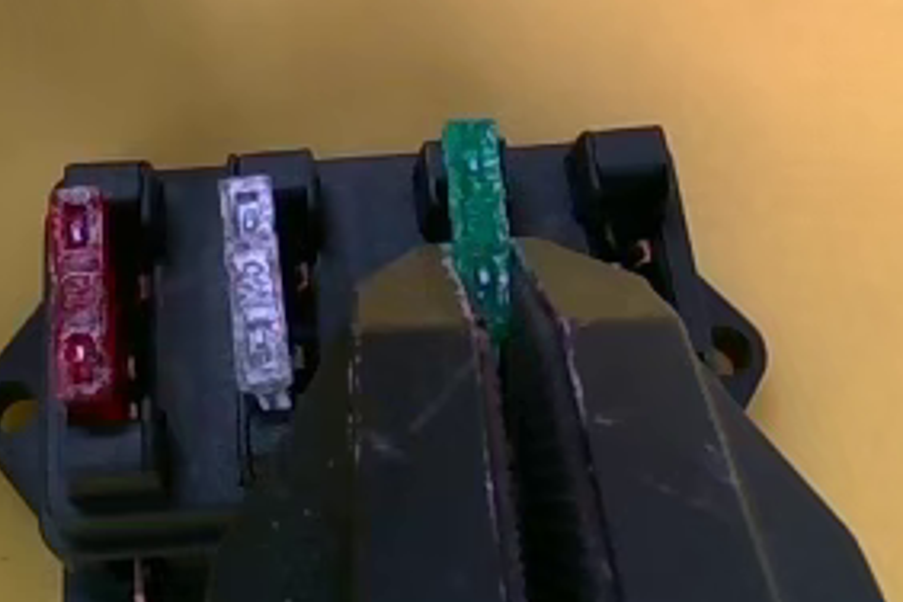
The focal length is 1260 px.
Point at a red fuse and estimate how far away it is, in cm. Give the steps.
Location: (91, 357)
Edges: (89, 190), (89, 424)
Span in pixels = 424 - 190 = 234 px
True span: about 2.3 cm
Depth = focal length * true span / span in pixels = 1260 * 2.3 / 234 = 12.4 cm
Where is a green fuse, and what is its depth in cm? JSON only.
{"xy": [481, 244], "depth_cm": 10.2}
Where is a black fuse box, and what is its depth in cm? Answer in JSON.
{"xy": [132, 501], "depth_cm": 11.8}
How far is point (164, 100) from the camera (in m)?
0.156
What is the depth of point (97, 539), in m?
0.119
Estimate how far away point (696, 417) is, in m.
0.070
